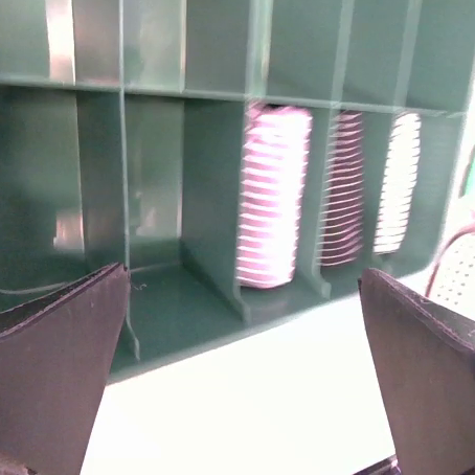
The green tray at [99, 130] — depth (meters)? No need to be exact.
Roughly 0.18 m
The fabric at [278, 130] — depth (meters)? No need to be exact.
Roughly 0.21 m
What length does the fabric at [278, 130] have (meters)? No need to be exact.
Roughly 0.10 m
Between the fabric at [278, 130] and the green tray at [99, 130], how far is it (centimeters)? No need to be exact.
Roughly 9 cm
